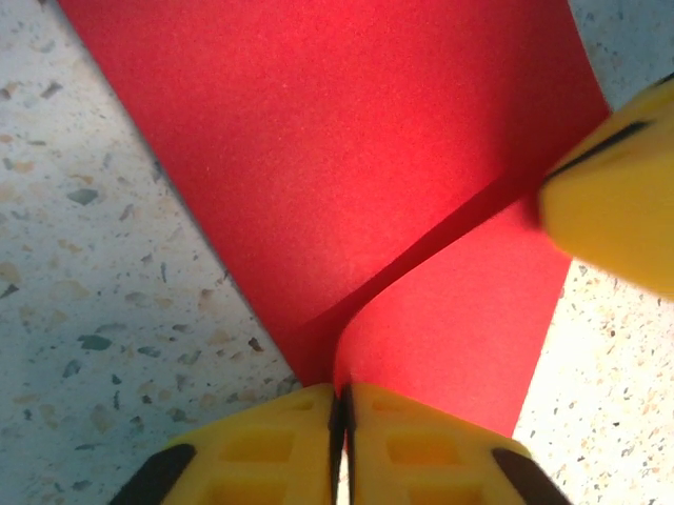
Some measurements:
Input: How far is the surface at (635, 417) away from the surface at (154, 280)?
[A] 15.4cm [B] 21.7cm
Output: [A]
Input: How far is the surface at (300, 390) away from the surface at (410, 149)?
[A] 11.9cm [B] 5.7cm
Output: [B]
Input: How far is the surface at (662, 127) away from the surface at (253, 256)?
[A] 12.1cm [B] 7.8cm
Output: [B]
Input: Taking 4.6cm as the threshold, is the surface at (253, 256) beyond it from the camera?
[A] Yes [B] No
Output: [A]
Input: If I'm looking through this camera, how far away is the surface at (662, 127)?
[A] 10.8cm [B] 7.1cm [C] 4.6cm
Output: [B]
Input: How far into the scene is the surface at (300, 390), counting from the camera?
[A] 8.2cm [B] 5.3cm
Output: [A]
